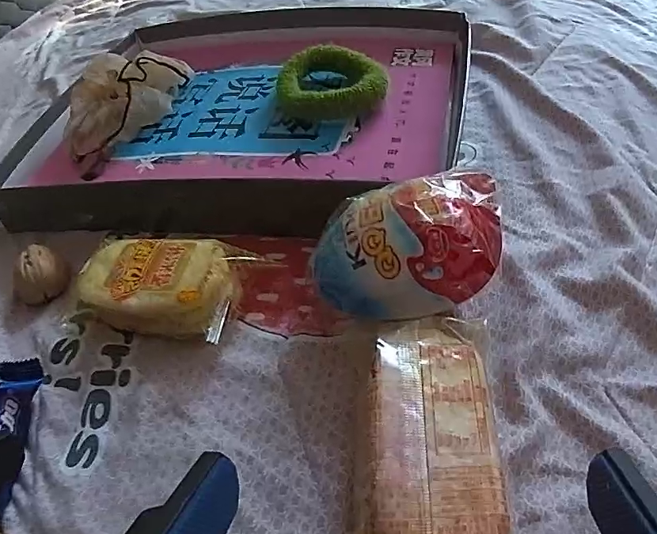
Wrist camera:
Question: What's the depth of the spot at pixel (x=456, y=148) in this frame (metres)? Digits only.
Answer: 0.220

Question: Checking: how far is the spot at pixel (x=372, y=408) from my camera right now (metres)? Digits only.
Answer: 0.136

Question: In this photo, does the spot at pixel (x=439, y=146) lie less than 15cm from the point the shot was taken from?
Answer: no

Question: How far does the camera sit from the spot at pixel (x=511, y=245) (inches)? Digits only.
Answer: 8.3

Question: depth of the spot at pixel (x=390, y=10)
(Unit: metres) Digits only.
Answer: 0.355

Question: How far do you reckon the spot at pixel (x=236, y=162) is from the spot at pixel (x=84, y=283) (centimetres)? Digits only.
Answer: 11.5

